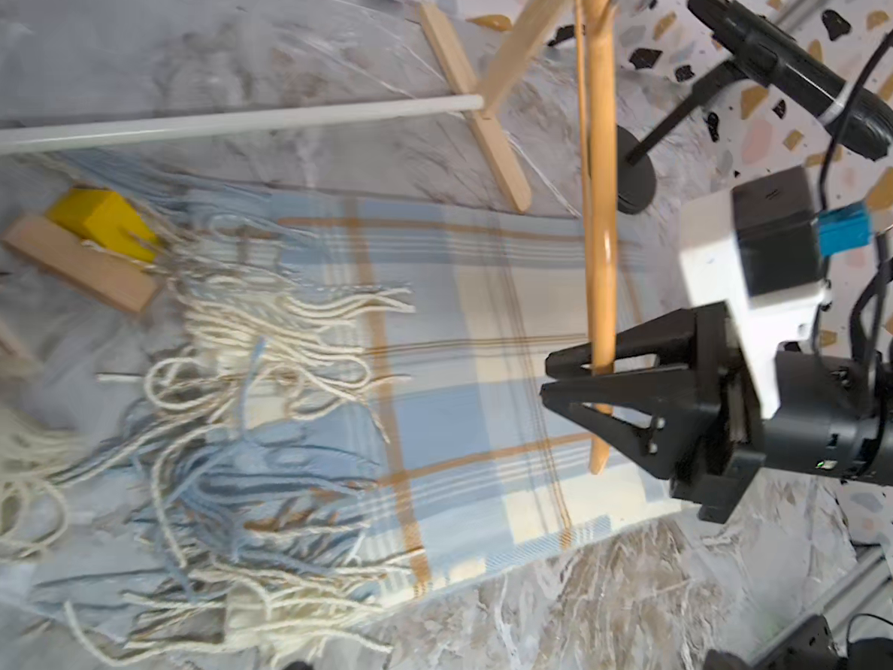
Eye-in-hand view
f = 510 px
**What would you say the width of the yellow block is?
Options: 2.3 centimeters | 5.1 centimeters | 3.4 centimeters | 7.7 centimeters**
3.4 centimeters

